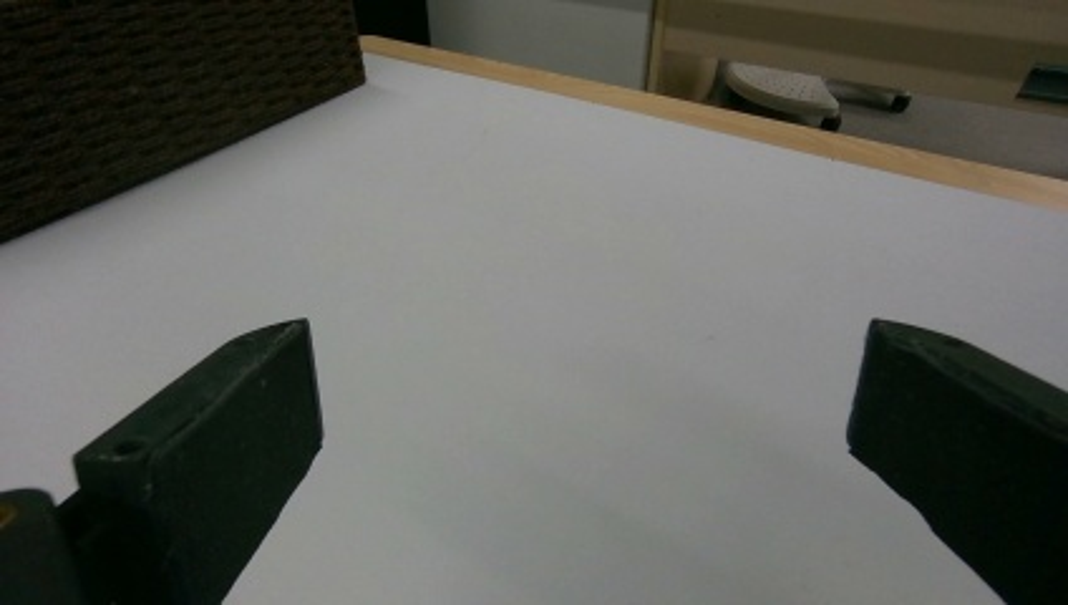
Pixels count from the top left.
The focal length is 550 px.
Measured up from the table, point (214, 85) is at five centimetres.
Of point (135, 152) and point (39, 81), point (39, 81) is higher.
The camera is twenty centimetres above the table.
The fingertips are twelve centimetres off the table.
